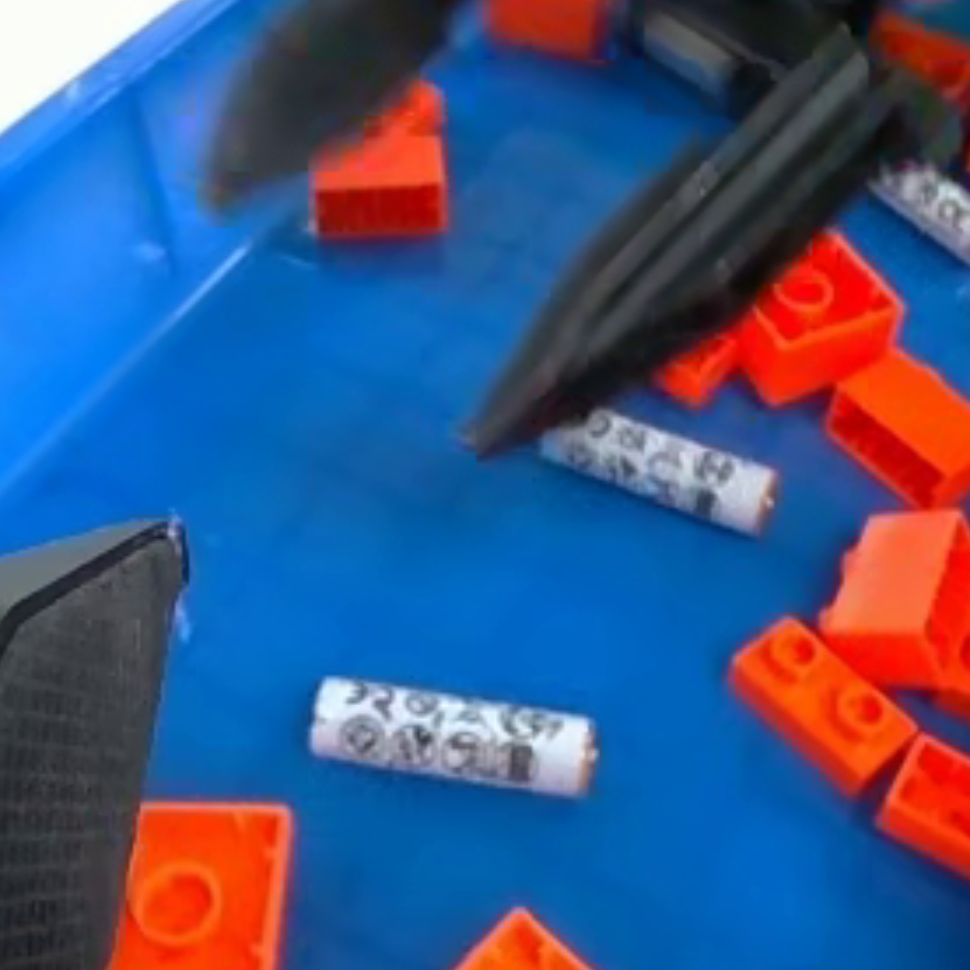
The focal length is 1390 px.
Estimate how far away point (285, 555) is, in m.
0.26
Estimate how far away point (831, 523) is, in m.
0.27
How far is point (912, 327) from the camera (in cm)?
31.0
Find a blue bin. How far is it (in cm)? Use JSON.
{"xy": [54, 348], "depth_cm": 26.8}
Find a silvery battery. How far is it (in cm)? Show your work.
Position in the image: (397, 730)
Edge pixels: (312, 714), (592, 760)
Size in pixels = sqrt((592 - 312)^2 + (760 - 714)^2) = 284 px
True size: about 4.7 cm
Distance = focal length * true size / size in pixels = 1390 * 4.7 / 284 = 23.0 cm
